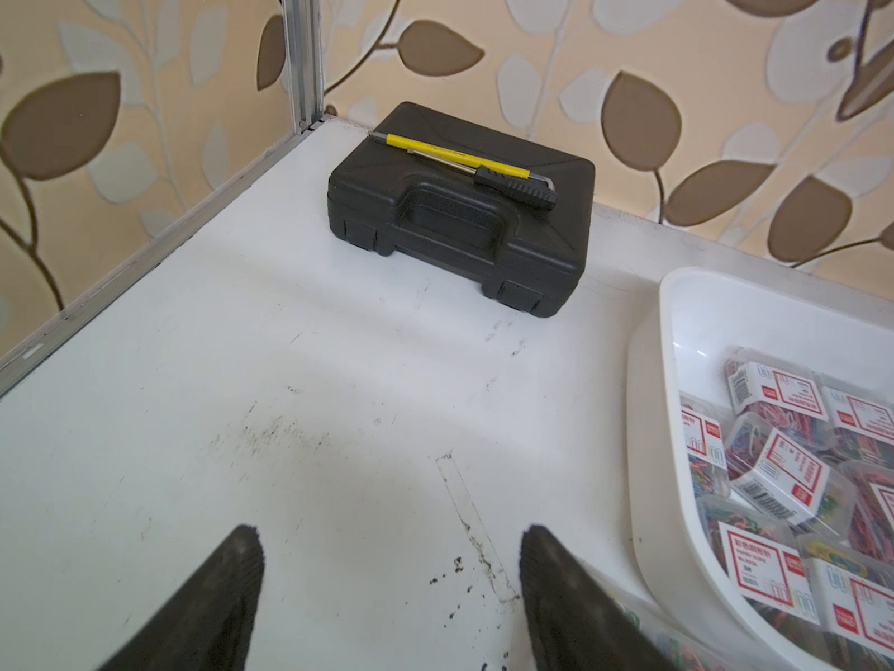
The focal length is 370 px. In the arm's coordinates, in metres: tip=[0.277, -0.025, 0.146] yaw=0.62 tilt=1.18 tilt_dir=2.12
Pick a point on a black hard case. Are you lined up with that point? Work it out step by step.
Black hard case: at (461, 214)
Spot straight below the gripper: (351, 612)
Gap right in the picture ≈ 0.078 m
Gap up in the picture ≈ 0.278 m
Picture right, in the arm's axes = (cos(yaw), sin(yaw)) = (cos(0.62), sin(0.62)) = (0.814, 0.581)
Picture up, in the arm's axes = (-sin(yaw), cos(yaw)) = (-0.581, 0.814)
Move = gap right × picture right + gap up × picture up = 0.078 × (0.814, 0.581) + 0.278 × (-0.581, 0.814) = (-0.098, 0.272) m
New position = tip + move = (0.277, -0.025) + (-0.098, 0.272) = (0.179, 0.247) m
Distance to move = √((-0.098)² + 0.272²) = 0.289 m
Lined up (within 0.02 m)? 0.289 ≥ 0.02, so no
